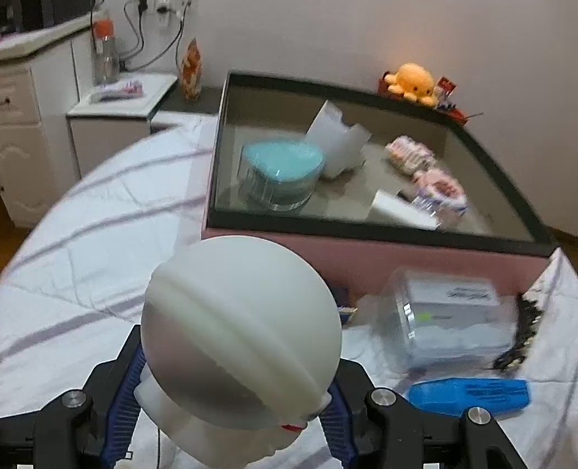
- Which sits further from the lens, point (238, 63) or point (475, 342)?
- Point (238, 63)
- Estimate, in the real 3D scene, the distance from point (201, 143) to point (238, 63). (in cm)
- 105.2 cm
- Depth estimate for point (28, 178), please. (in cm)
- 89.2 cm
